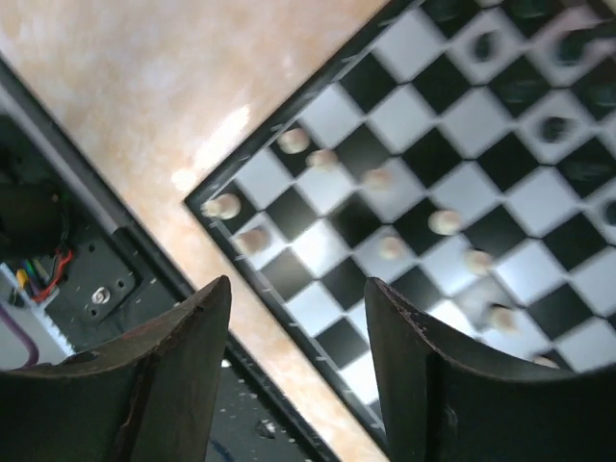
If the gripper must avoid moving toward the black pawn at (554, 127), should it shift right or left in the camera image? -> Left.
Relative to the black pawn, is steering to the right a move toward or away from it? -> Toward.
